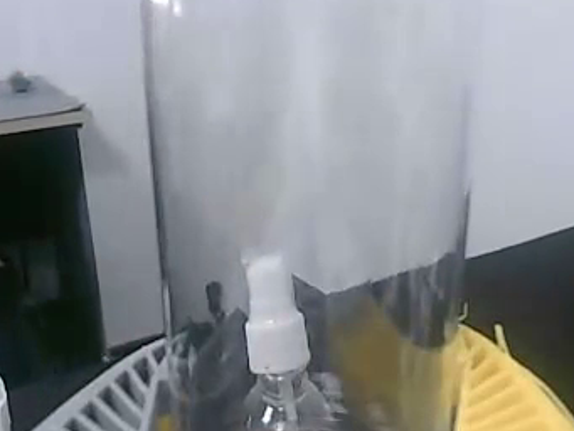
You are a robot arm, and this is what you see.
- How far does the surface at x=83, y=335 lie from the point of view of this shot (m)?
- 1.669 meters
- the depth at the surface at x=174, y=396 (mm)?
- 143 millimeters
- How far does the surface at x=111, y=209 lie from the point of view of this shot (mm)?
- 1641 millimeters
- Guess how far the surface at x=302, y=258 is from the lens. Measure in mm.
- 128 millimeters
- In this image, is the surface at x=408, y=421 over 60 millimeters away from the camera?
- Yes
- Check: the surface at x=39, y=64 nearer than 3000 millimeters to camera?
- Yes
